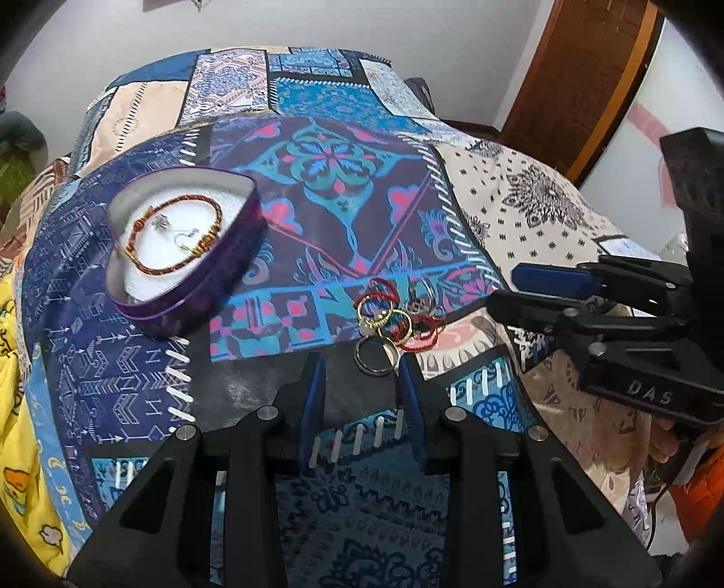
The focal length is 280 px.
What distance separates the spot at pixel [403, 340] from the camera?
14.5 cm
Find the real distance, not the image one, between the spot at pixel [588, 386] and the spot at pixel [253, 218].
17.4 cm
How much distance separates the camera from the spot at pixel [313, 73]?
46.2 cm
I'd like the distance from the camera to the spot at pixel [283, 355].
12.6 cm
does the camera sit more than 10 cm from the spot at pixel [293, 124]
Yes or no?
yes
